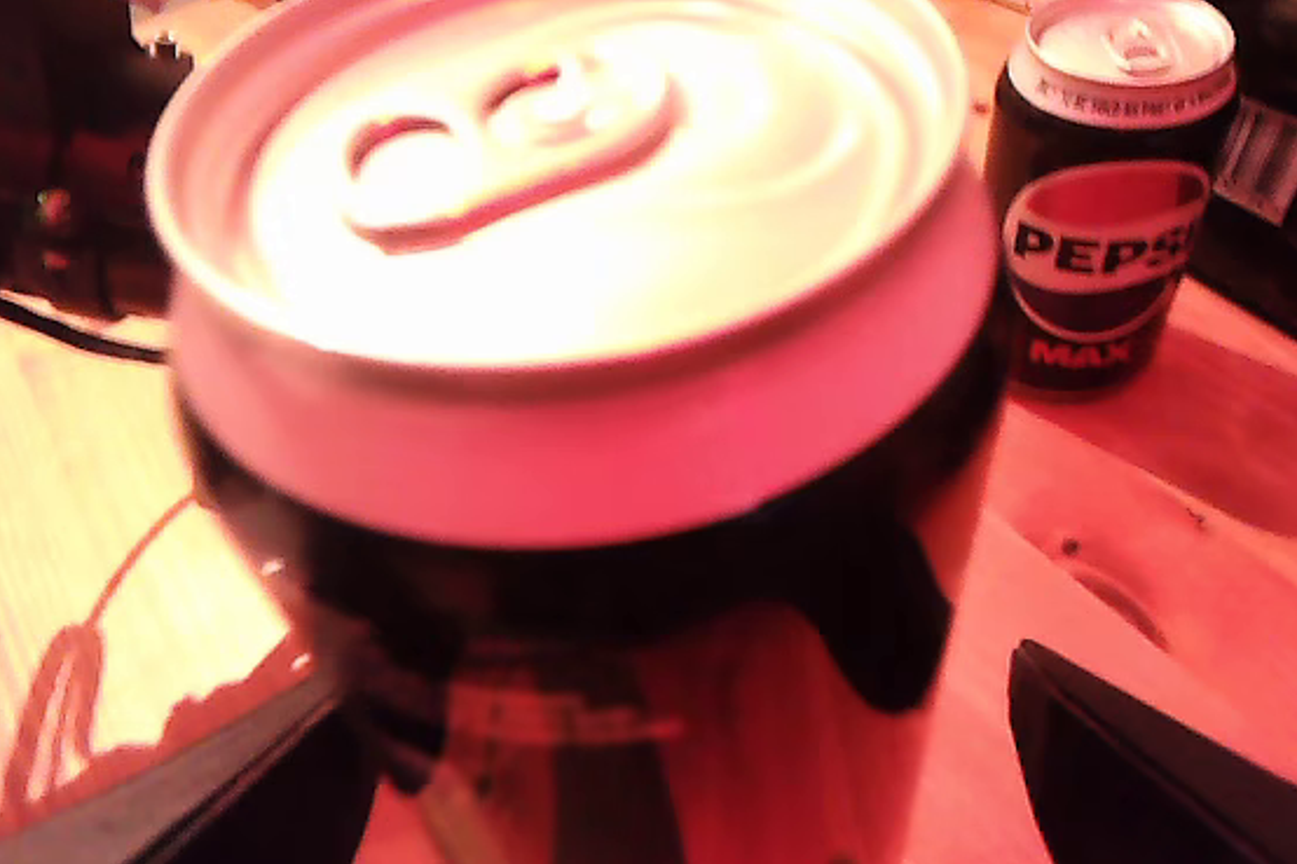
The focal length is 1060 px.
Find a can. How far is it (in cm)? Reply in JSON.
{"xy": [1120, 78], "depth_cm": 27.6}
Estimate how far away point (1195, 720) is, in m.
0.28
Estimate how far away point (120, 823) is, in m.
0.09
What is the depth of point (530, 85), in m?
0.07
